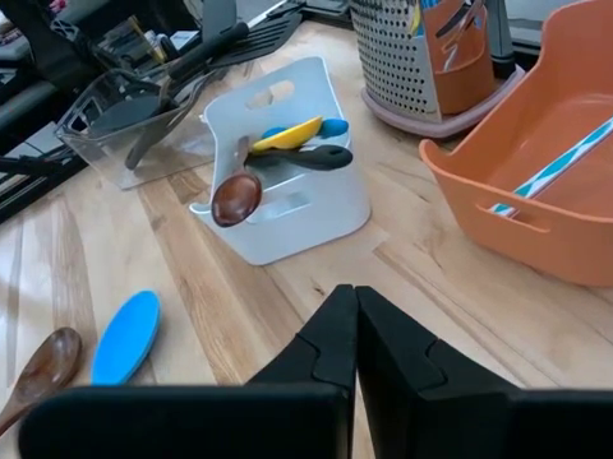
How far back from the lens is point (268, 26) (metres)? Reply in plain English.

It's 0.443 meters away.

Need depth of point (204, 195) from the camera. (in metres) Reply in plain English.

About 0.495 meters from the camera.

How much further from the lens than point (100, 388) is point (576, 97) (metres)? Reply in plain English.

About 0.309 meters further away.

